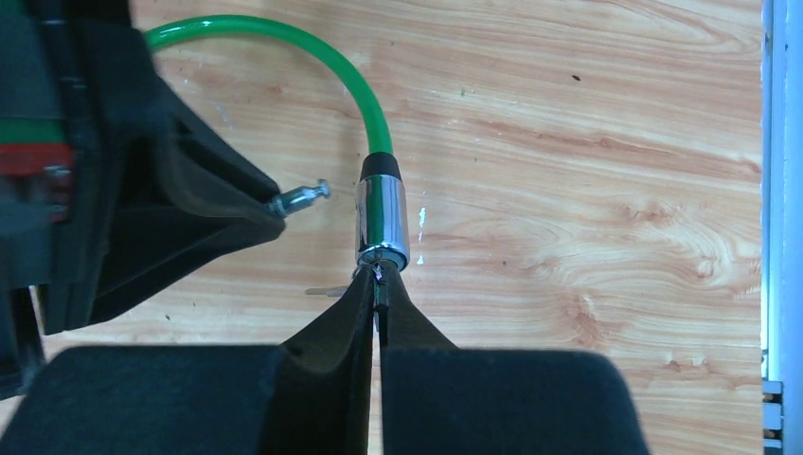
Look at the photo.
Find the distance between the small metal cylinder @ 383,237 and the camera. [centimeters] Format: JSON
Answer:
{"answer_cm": 15.4}
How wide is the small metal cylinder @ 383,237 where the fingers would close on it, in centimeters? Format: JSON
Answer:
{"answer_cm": 2.0}
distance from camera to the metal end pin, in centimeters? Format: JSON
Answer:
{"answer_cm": 17.6}
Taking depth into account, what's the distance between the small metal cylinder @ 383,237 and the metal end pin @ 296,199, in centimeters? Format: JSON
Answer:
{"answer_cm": 4.7}
